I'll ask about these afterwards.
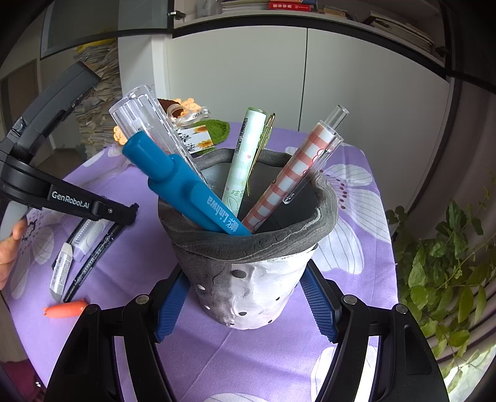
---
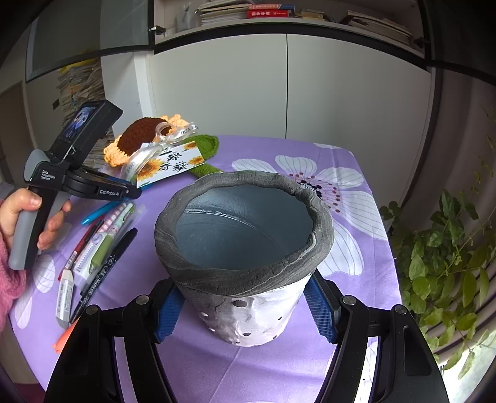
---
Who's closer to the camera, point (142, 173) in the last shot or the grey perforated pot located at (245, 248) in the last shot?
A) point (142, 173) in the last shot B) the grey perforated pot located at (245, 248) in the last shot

B

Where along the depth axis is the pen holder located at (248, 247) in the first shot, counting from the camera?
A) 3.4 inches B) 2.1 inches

B

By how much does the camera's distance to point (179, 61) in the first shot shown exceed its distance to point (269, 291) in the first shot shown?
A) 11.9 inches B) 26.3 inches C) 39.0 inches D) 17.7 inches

D

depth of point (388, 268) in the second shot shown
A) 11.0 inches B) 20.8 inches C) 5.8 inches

C

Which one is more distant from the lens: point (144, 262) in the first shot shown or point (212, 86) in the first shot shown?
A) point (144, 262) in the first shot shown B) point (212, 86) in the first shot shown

B

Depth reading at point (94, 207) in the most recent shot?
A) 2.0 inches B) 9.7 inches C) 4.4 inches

B

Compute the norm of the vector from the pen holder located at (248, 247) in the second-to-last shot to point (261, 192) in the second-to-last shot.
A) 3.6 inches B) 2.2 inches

B

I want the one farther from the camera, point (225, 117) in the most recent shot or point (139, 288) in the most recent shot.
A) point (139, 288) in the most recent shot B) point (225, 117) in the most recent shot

B

